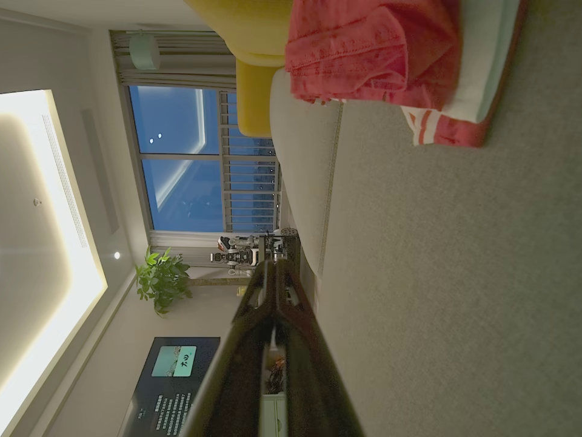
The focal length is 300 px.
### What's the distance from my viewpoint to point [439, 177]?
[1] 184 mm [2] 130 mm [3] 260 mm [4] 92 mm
1

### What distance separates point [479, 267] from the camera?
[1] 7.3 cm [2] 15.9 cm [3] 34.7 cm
2

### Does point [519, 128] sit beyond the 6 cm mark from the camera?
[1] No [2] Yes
2

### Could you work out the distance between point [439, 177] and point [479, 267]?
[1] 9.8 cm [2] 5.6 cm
2

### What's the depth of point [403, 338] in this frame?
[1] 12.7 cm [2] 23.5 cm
2

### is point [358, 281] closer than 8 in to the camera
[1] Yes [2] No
2

